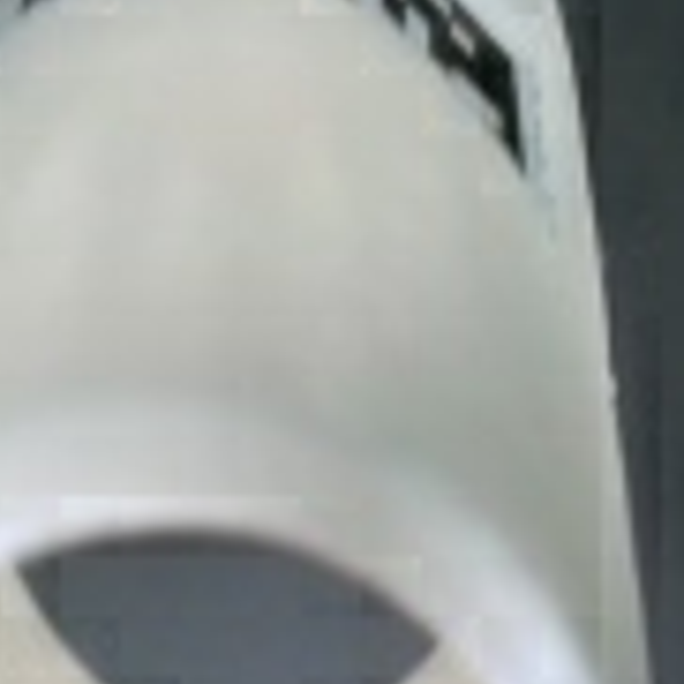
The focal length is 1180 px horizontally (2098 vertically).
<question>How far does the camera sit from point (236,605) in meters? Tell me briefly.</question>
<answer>Close to 0.246 m.</answer>
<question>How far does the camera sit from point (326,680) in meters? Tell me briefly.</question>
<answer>Close to 0.248 m.</answer>
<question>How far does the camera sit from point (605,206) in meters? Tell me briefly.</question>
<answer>Close to 0.227 m.</answer>
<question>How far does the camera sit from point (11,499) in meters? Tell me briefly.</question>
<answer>Close to 0.104 m.</answer>
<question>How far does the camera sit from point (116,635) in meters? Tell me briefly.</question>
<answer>Close to 0.249 m.</answer>
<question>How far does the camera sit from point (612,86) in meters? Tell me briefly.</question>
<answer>Close to 0.223 m.</answer>
